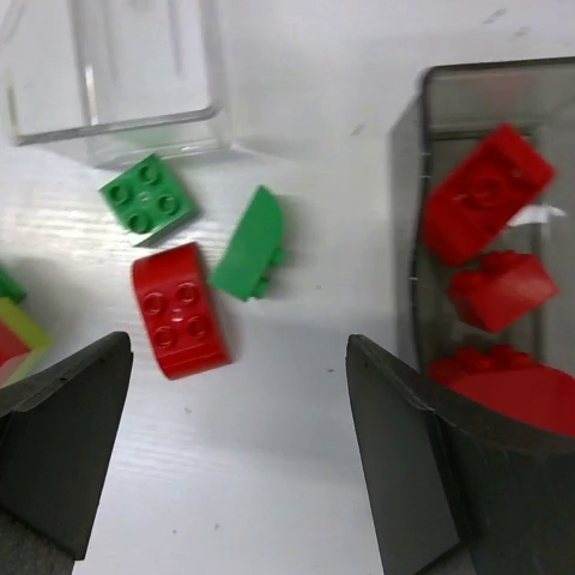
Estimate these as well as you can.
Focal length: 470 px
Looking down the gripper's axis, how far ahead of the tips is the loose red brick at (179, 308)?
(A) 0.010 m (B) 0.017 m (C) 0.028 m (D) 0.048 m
(D) 0.048 m
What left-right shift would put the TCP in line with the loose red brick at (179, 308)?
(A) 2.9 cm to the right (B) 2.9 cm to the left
(B) 2.9 cm to the left
